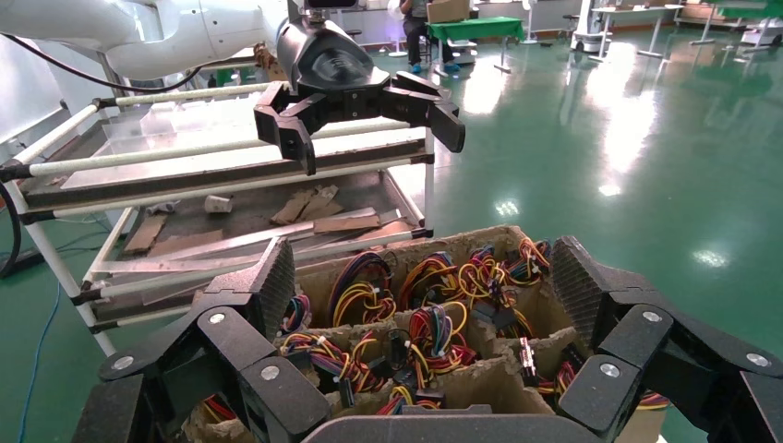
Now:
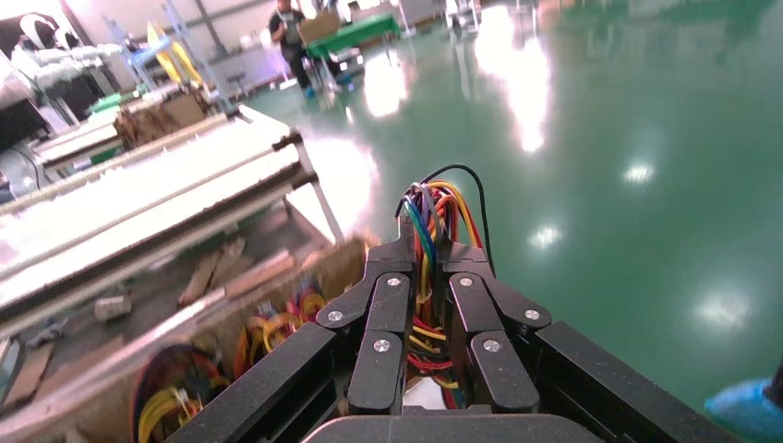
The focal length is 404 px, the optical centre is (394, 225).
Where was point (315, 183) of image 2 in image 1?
[429, 164]
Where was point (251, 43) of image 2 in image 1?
[377, 4]
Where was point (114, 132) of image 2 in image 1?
[251, 54]
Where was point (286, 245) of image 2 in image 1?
[373, 205]
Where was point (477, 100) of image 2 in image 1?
[573, 130]
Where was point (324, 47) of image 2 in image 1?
[445, 31]
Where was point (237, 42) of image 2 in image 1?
[365, 0]
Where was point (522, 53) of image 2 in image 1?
[634, 98]
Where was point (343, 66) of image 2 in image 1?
[455, 55]
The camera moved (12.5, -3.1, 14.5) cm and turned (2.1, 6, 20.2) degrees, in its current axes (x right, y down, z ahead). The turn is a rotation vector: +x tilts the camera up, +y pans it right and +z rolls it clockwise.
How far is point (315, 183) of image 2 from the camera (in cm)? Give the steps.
In image 1: (429, 164)
Lens distortion: small
With the camera's turn undone = (429, 164) rotated by (-2.1, -6, -20.2) degrees = (367, 178)
Shift in x = 367 − 315 = 52 px
Pixels from centre = 367 − 394 = -27 px
Depth = (focal length × move right − pixels from centre × move ahead) / shift = (404 × 12.5 − (-27) × 14.5) / 52 = (5050 − (-391.5)) / 52 = 5441.5 / 52 = 104.6 cm
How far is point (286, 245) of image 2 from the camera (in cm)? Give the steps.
In image 1: (373, 205)
Lens distortion: small
With the camera's turn undone = (373, 205) rotated by (-2.1, -6, -20.2) degrees = (328, 235)
Shift in x = 328 − 286 = 42 px
Pixels from centre = 328 − 394 = -66 px
Depth = (focal length × move right − pixels from centre × move ahead) / shift = (404 × 12.5 − (-66) × 14.5) / 42 = (5050 − (-957)) / 42 = 6007 / 42 = 143.0 cm
